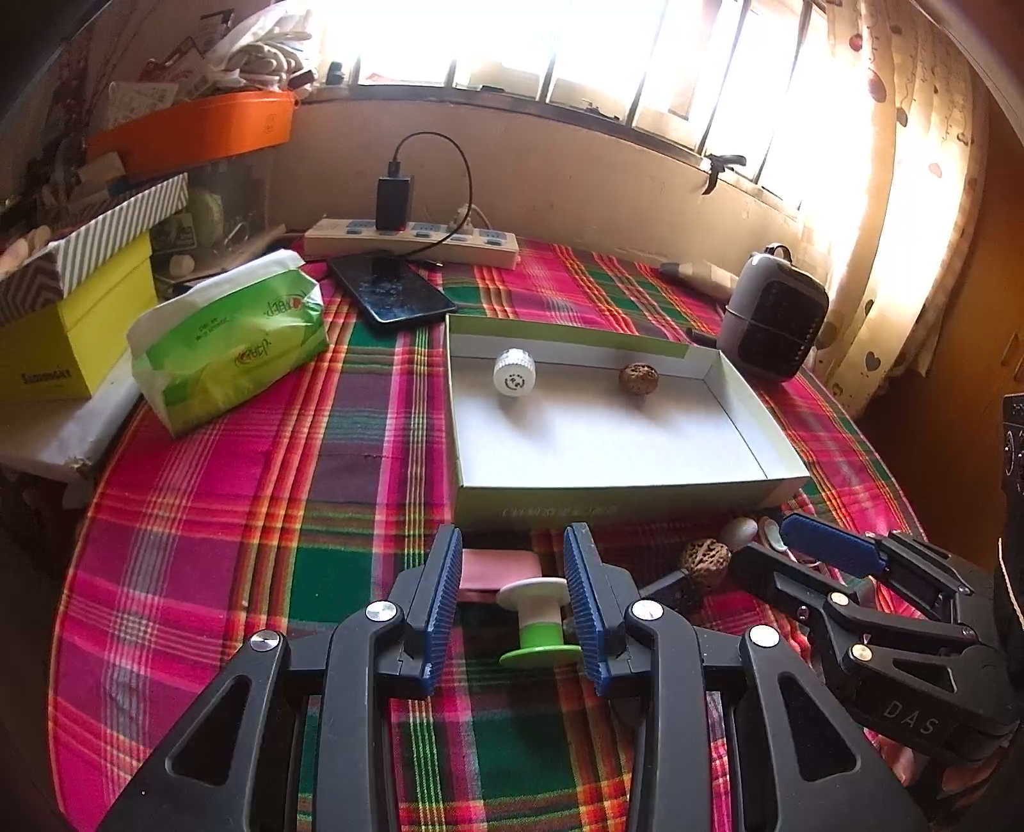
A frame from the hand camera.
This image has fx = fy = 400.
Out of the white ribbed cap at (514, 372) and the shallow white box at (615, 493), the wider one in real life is the shallow white box.
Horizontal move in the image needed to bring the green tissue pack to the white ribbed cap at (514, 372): right.
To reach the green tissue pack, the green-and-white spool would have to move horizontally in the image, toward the left.
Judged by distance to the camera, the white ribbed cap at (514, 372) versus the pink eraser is farther.
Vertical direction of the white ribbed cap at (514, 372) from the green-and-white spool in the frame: up
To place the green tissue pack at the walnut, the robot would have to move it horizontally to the right in the image.
